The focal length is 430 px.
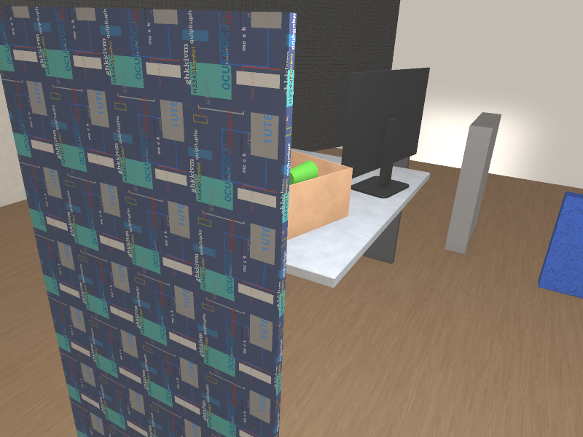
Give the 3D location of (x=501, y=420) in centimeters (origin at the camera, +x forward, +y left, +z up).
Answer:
(184.1, -89.2, -85.8)

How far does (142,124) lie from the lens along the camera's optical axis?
2.706ft

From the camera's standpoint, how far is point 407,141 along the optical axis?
1.834m

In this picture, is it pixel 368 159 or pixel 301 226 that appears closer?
pixel 301 226

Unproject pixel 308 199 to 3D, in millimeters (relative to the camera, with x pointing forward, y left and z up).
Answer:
(1297, -51, 58)

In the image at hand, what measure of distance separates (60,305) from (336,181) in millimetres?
875

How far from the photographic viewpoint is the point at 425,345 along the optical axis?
7.444ft

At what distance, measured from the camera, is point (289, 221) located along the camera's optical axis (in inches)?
49.85

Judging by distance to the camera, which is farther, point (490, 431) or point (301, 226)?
point (490, 431)

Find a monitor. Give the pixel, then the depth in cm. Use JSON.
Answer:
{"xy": [382, 125], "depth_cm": 163.0}

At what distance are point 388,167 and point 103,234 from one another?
1.107 metres

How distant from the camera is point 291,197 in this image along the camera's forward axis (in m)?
1.238

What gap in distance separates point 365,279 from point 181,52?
92.07 inches

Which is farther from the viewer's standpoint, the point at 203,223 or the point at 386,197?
the point at 386,197

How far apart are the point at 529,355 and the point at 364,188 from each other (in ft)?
4.418

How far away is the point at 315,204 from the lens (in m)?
1.330

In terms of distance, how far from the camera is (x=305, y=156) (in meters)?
1.539

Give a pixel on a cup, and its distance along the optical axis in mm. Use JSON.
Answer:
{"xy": [303, 172], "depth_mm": 1372}

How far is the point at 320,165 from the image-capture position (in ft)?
4.922
